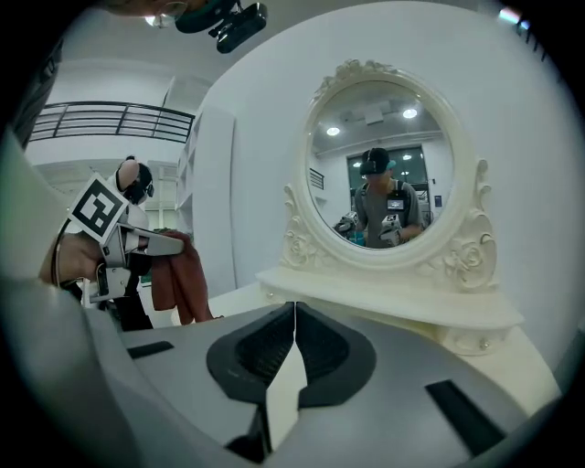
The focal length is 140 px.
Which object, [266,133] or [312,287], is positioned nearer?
[312,287]

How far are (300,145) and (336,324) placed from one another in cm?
55.3

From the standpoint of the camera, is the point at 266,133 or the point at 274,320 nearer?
the point at 274,320

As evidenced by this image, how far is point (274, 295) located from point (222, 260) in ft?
1.962

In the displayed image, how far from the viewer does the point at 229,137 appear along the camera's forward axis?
0.832m

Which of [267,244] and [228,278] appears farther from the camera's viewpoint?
[228,278]

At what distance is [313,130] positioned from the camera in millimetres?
447

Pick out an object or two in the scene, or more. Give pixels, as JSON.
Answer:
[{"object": "oval mirror", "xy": [388, 178]}]

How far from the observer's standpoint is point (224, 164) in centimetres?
82.9

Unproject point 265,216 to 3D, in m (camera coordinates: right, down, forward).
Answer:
(-0.144, -0.096, 0.667)

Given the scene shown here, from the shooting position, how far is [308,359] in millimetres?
82

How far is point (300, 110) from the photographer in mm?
471

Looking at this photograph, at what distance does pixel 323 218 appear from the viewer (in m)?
0.475

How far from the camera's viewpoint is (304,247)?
476 mm

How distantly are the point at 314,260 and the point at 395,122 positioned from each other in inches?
19.79

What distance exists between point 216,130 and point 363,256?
1.148 metres

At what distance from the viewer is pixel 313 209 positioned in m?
0.453

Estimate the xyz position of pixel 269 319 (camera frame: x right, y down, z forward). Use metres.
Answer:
(-0.016, 0.053, 0.079)
